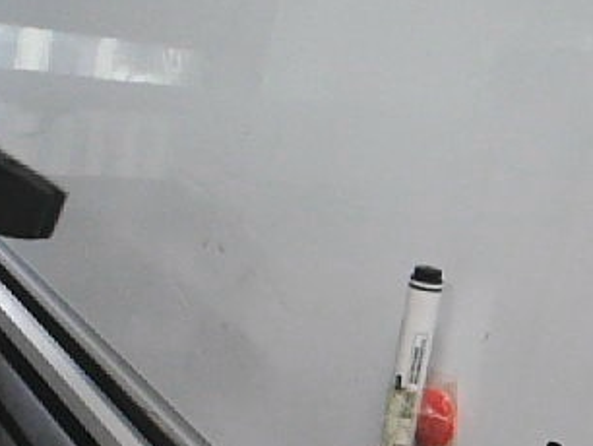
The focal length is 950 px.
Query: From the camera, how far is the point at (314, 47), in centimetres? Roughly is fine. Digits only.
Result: 51
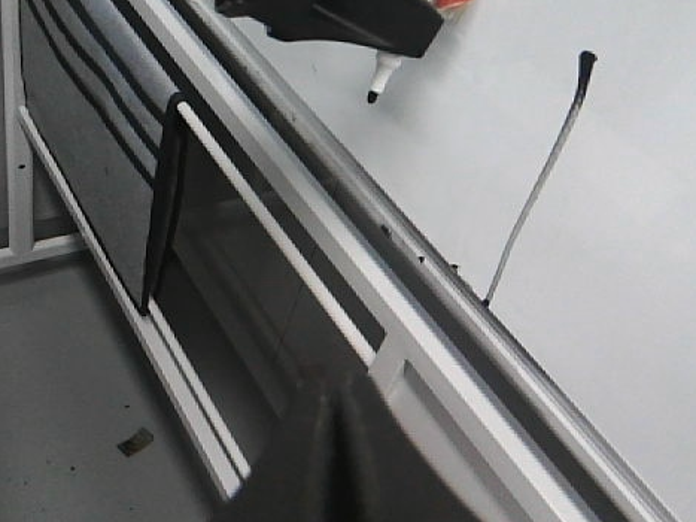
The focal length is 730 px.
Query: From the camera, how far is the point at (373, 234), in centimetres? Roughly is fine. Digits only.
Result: 44
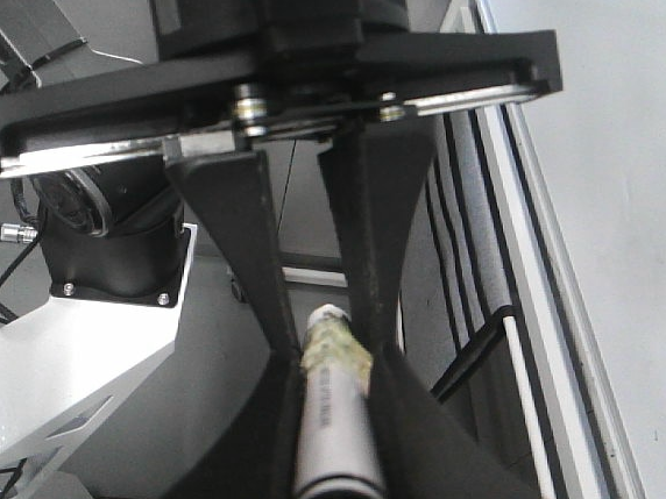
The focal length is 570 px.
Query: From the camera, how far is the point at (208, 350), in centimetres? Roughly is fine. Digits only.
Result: 124
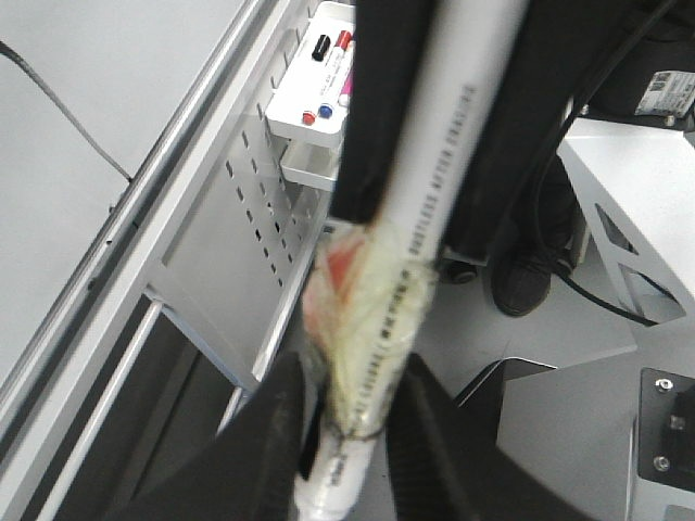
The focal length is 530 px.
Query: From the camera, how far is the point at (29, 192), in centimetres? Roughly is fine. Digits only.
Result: 29
